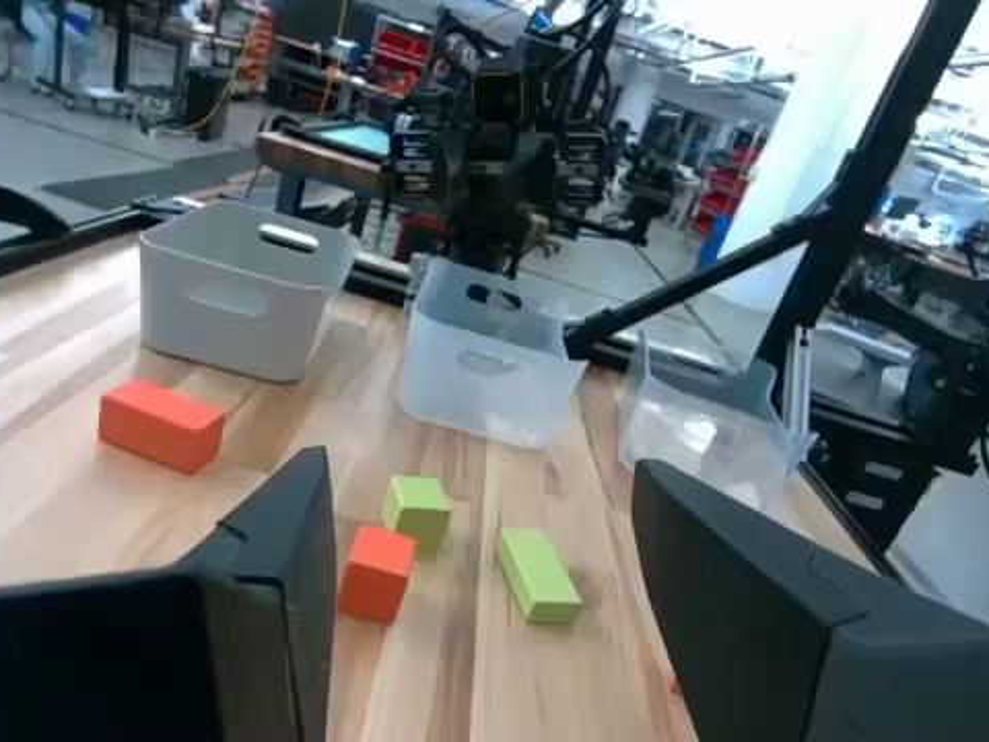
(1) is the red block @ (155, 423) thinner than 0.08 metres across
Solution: yes
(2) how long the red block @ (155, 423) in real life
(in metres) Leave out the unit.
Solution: 0.07
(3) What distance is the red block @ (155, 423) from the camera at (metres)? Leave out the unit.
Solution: 0.37
